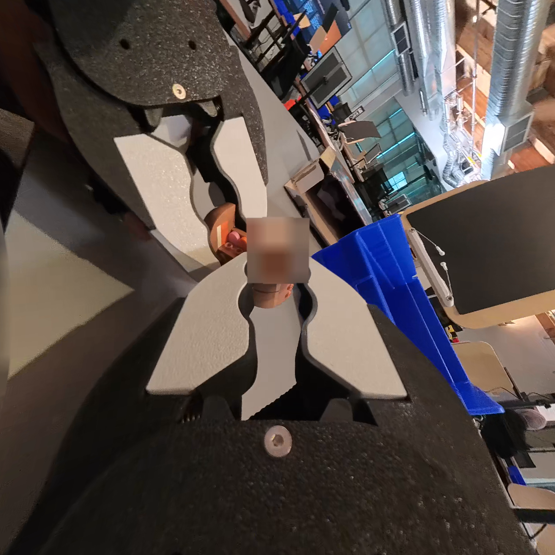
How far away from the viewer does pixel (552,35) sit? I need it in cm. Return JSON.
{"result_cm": 270.8}
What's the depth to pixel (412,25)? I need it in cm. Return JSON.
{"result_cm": 476.2}
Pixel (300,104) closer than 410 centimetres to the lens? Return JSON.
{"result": true}
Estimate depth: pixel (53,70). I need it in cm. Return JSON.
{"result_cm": 8.7}
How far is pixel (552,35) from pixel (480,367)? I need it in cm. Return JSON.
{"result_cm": 403.6}
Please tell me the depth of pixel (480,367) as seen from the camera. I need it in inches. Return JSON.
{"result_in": 59.0}
